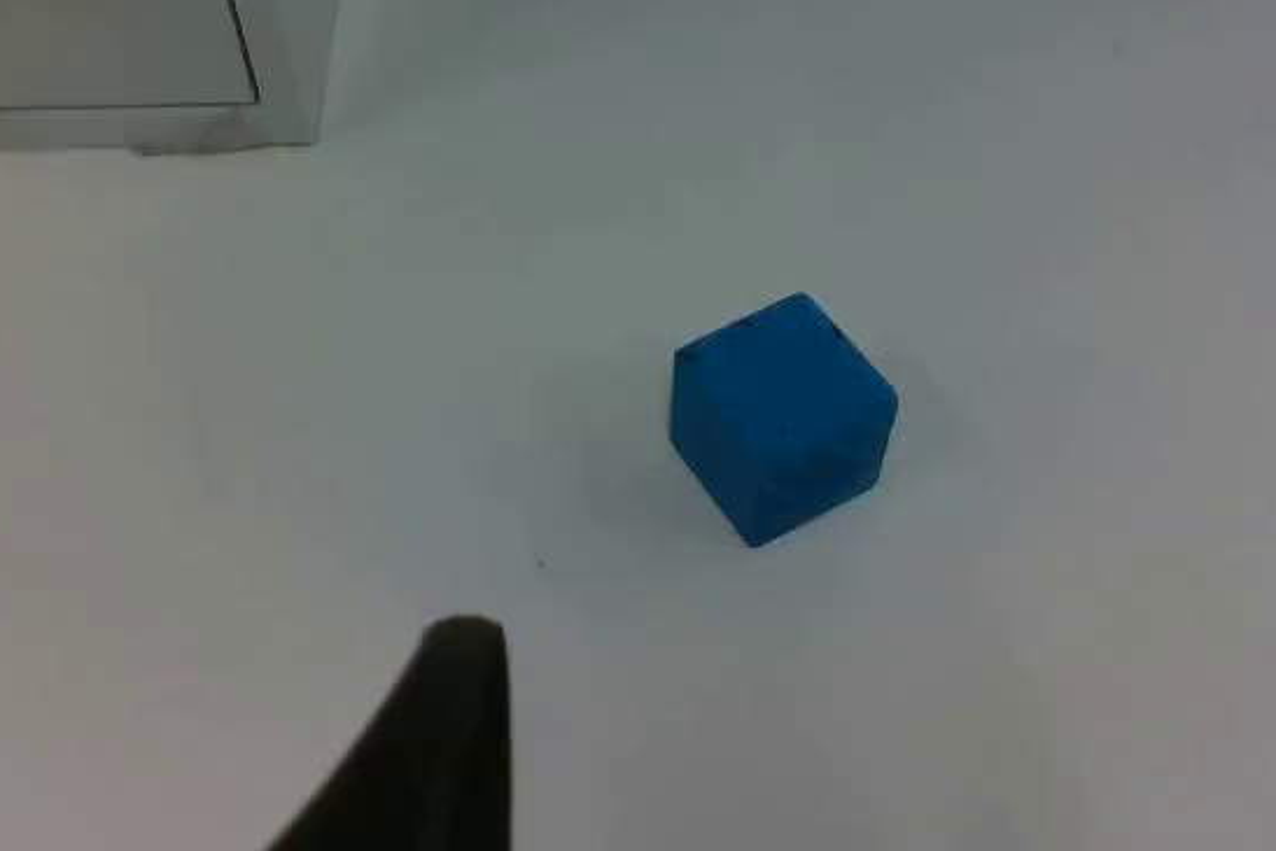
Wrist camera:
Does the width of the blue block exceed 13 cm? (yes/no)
no

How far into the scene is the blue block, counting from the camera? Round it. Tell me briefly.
41 cm, roughly.

